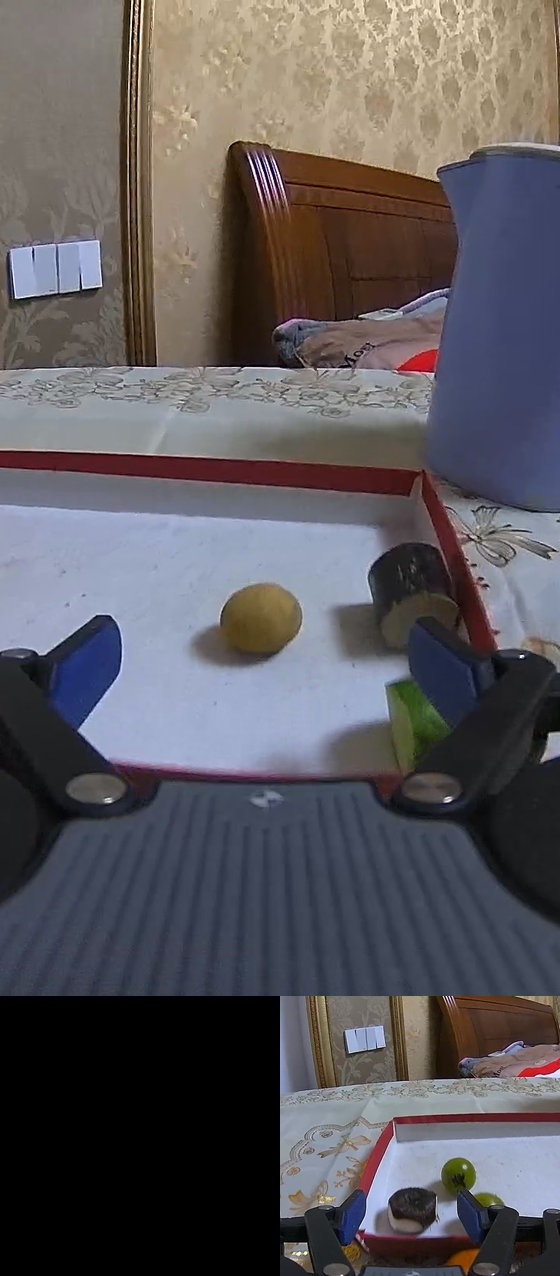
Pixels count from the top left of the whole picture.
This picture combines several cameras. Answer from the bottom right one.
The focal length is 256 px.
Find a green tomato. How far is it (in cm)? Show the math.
Position in the image: (457, 1175)
Edge pixels: (442, 1182), (474, 1168)
Span in pixels = √((474 - 442)² + (1182 - 1168)²) = 35 px
True span ≈ 3.2 cm
Depth = focal length · true span / span in pixels = 256 · 3.2 / 35 = 23.4 cm
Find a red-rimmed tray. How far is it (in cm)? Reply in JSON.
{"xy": [377, 1159], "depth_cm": 26.0}
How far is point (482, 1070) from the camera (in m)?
1.081
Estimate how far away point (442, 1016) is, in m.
1.226
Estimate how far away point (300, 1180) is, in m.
0.274
